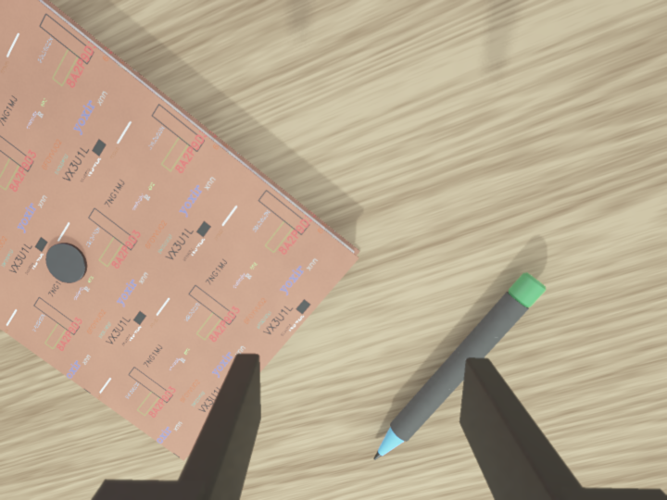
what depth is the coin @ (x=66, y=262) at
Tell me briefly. That's 0.187 meters.
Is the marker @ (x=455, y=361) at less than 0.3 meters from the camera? Yes.
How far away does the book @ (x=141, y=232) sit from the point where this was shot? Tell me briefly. Looks like 0.182 meters.
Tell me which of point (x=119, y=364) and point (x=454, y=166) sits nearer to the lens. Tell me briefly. The nearer one is point (x=454, y=166).
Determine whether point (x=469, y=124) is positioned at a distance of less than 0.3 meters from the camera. Yes.
